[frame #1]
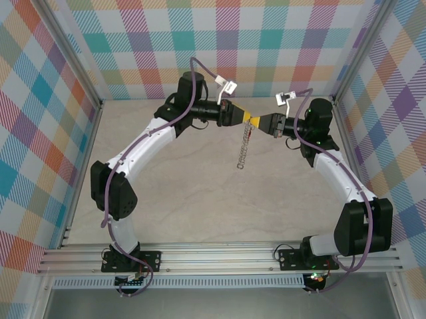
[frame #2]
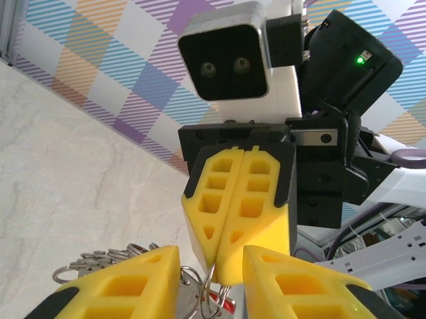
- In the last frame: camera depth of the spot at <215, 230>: 11 cm
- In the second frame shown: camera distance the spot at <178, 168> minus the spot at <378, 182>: 50 cm
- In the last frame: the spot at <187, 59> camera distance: 13 cm
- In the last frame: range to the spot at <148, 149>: 72 cm
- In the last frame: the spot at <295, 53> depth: 13 cm
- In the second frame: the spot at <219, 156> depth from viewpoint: 14 cm
